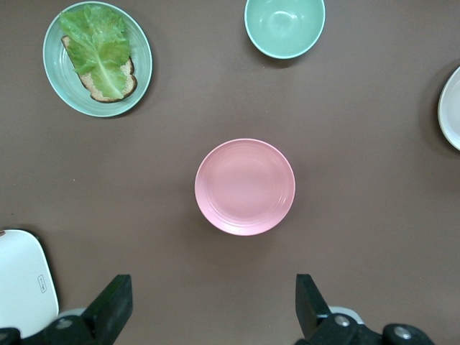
Relative to the jaws and in their own frame, the pink plate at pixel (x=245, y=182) is 4 cm to the right, 1 cm up and 41 cm forward.
